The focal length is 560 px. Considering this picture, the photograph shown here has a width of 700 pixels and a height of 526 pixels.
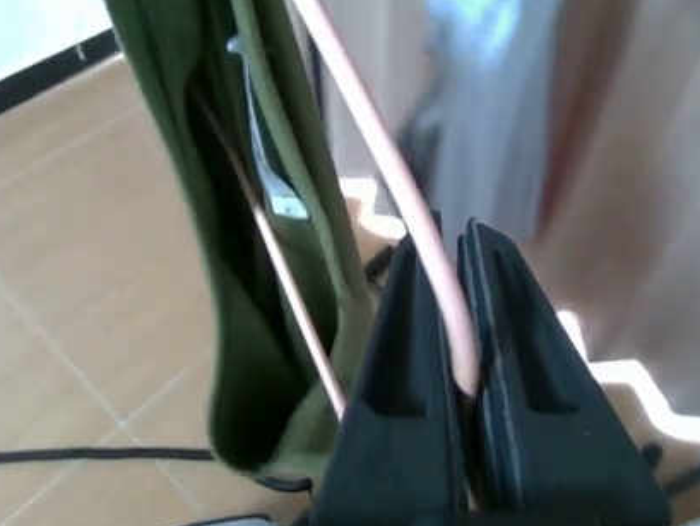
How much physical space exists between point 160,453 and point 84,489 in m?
0.154

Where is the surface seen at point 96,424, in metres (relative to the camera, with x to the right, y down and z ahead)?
(-0.533, 0.342, 1.236)

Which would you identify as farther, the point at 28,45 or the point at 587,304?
the point at 28,45

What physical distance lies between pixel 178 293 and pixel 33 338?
0.337 meters

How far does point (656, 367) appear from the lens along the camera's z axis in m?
1.105

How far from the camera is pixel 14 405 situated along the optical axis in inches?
50.27

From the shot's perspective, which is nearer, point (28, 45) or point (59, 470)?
point (59, 470)

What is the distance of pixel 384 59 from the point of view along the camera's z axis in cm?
96.8

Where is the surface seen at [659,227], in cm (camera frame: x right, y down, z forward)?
(48.6, -5.7, 82.3)

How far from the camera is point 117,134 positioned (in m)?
1.611

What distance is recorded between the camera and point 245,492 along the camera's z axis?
1.130 metres

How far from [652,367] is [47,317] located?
137.7cm

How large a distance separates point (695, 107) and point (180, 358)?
1.109m

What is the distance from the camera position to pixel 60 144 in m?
1.616

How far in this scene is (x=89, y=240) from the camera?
1.467 meters

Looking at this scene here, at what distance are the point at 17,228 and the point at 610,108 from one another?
143.8cm

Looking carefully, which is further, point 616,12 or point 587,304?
point 587,304

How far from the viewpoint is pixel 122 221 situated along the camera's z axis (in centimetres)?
148.0

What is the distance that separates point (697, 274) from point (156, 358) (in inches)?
43.66

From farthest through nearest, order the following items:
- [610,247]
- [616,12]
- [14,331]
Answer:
[14,331]
[610,247]
[616,12]

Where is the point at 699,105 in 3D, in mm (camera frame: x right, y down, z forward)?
(429, -194, 638)

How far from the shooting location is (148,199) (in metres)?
1.498

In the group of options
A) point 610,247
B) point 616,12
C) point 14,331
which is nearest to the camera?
point 616,12
